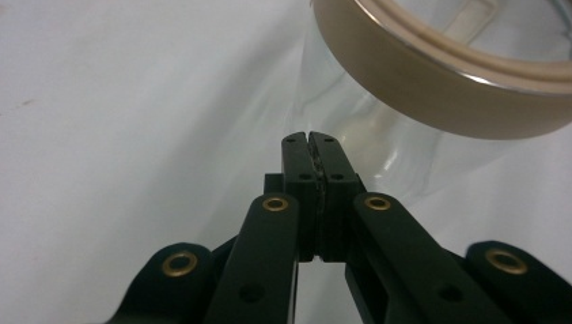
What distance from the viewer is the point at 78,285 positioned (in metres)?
0.118

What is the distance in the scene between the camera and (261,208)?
0.245 feet

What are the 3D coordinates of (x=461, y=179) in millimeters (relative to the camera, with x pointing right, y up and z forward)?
(89, -9, 148)

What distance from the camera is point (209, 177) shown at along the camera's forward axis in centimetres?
14.0

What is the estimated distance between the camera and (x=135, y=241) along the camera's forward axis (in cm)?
12.6

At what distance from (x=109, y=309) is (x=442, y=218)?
0.489ft

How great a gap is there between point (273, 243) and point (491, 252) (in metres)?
0.046

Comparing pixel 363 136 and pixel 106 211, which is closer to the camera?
pixel 106 211

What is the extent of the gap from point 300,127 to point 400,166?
0.054m

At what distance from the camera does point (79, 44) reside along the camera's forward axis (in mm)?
164

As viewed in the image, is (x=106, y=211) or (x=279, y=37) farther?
(x=279, y=37)

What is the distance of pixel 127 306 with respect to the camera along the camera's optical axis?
1.99 inches

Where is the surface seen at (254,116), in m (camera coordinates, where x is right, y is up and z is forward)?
(-0.016, 0.024, 0.154)

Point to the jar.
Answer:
(434,74)

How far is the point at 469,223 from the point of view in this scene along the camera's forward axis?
0.139 meters

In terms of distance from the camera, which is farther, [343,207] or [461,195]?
[461,195]

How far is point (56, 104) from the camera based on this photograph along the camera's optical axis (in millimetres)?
149

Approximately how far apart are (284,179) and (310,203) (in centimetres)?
1.0
